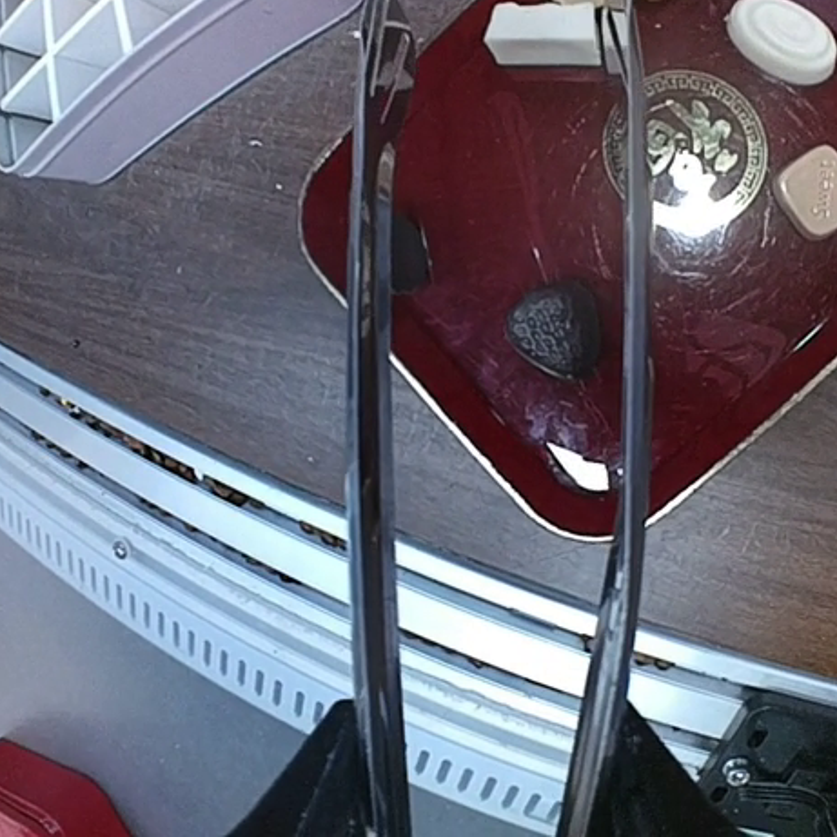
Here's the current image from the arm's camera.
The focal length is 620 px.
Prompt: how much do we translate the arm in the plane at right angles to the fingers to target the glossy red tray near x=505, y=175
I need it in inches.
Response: 0.4 inches to the right, 3.0 inches up

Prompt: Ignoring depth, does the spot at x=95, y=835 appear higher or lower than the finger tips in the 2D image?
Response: lower

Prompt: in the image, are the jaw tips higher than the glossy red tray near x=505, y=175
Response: no

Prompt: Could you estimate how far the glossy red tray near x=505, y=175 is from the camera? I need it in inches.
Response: 8.0 inches

